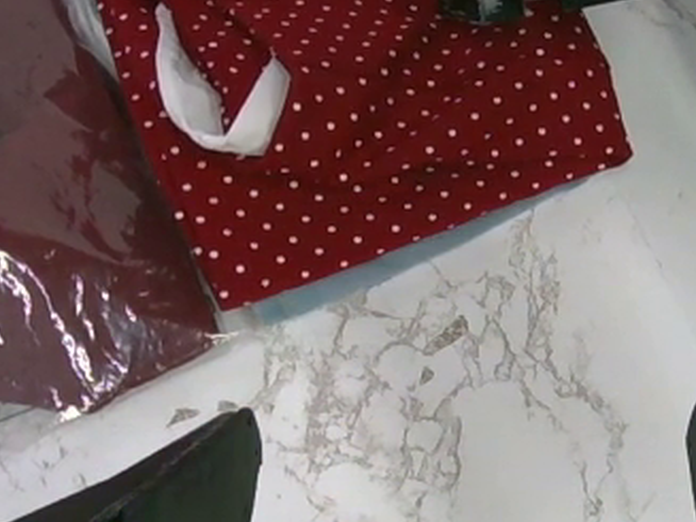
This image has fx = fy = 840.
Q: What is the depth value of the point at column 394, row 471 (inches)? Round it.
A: Roughly 15 inches from the viewpoint.
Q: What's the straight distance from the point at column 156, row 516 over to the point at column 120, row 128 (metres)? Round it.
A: 0.34 metres or so.
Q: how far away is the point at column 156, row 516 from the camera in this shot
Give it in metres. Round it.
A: That's 0.11 metres.
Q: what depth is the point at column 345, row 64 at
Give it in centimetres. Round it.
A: It's roughly 38 centimetres from the lens.
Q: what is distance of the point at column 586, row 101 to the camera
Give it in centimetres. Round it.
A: That's 38 centimetres.
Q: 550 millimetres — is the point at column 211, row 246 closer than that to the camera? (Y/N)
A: Y
